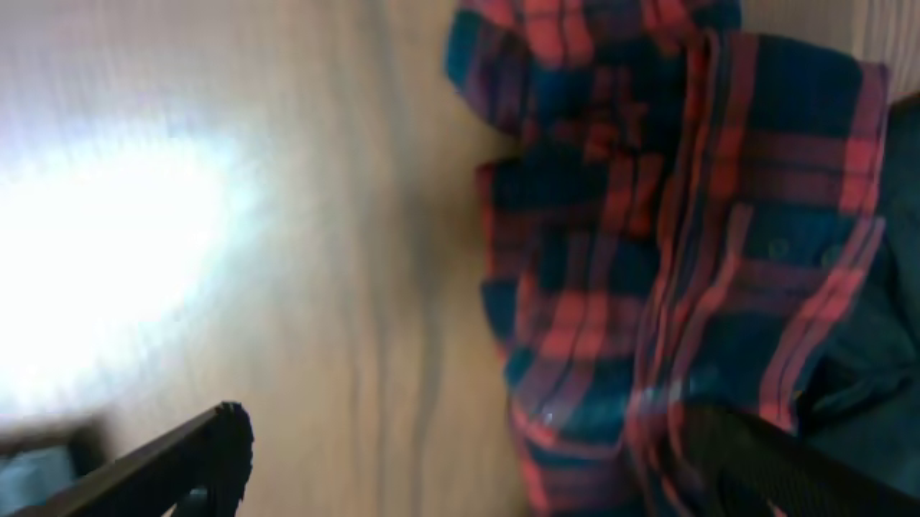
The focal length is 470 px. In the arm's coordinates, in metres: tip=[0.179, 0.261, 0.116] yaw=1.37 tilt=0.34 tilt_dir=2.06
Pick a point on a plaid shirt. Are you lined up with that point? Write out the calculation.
Plaid shirt: at (684, 229)
Spot straight below the gripper: (387, 269)
Gap right in the picture: about 0.121 m
Gap up in the picture: about 0.023 m
Picture right, in the arm's axes = (cos(yaw), sin(yaw)) = (cos(1.37), sin(1.37)) = (0.199, 0.980)
Picture up, in the arm's axes = (-sin(yaw), cos(yaw)) = (-0.980, 0.199)
Move = gap right * picture right + gap up * picture up = 0.121 * (0.199, 0.980) + 0.023 * (-0.980, 0.199) = (0.002, 0.123) m
Goal = tip + move = (0.179, 0.261) + (0.002, 0.123) = (0.181, 0.384) m
Length of the move = sqrt(0.002^2 + 0.123^2) = 0.123 m
Lined up (within 0.02 m)? 0.123 >= 0.02, so no
